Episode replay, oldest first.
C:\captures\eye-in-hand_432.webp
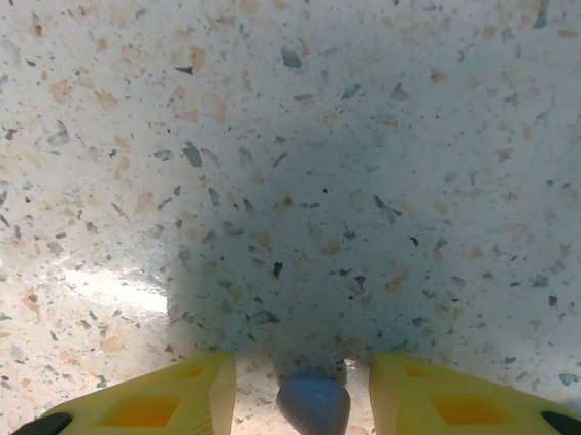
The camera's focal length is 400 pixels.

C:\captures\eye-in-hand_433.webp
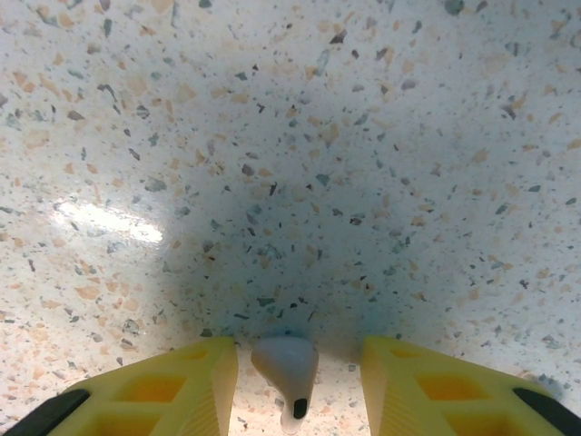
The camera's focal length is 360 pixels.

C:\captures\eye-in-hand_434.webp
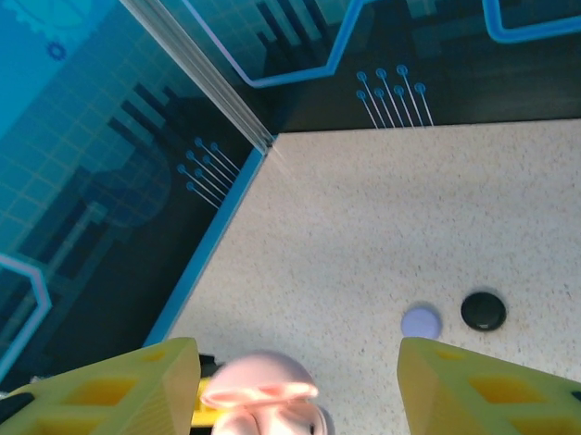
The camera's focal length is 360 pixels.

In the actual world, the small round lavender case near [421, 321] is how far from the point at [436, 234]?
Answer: about 138mm
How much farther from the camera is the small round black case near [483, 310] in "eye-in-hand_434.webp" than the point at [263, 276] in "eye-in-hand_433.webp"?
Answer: 342mm
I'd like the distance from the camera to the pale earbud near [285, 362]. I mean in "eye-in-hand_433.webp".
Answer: about 83mm
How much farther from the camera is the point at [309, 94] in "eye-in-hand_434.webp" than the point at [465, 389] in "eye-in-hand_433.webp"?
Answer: 658mm
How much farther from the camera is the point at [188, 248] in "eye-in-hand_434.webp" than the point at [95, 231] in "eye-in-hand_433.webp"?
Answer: 742mm
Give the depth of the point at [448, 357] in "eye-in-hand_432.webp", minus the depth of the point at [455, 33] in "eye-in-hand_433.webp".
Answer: 21mm
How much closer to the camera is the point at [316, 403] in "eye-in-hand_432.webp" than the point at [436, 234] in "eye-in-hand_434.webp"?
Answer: 445mm
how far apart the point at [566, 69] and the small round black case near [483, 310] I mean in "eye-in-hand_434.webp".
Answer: about 326mm
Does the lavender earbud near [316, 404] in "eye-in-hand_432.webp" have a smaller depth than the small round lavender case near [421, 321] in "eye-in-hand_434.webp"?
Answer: yep
